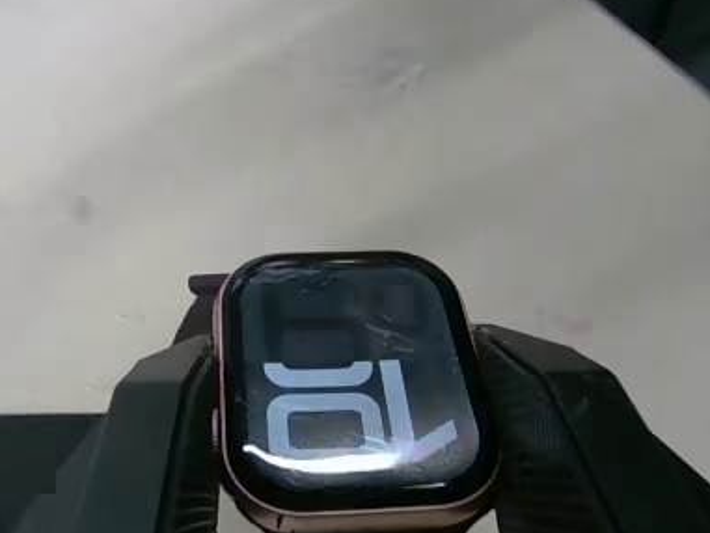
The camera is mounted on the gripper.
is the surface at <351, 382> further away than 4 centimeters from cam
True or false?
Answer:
true
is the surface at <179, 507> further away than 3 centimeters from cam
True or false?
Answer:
true
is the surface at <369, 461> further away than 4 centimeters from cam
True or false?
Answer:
true
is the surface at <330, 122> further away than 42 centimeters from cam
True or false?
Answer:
false
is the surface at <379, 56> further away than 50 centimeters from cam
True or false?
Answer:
false
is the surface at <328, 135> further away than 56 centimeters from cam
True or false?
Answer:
false
